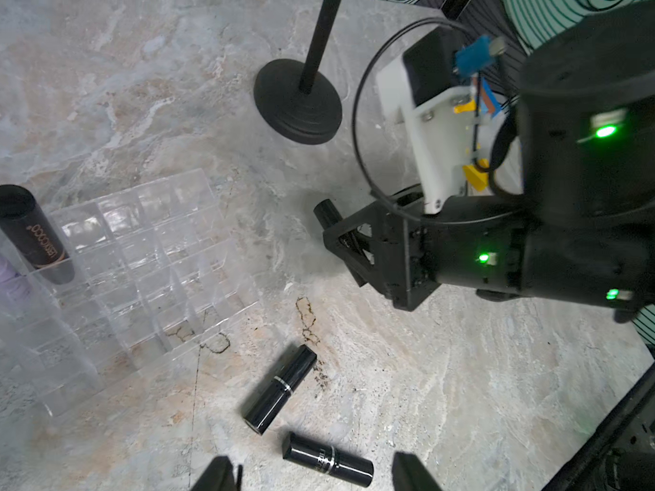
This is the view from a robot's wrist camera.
### how far is the hand from the organizer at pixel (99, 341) at the finger tips
(Unit: inches)
8.4 in.

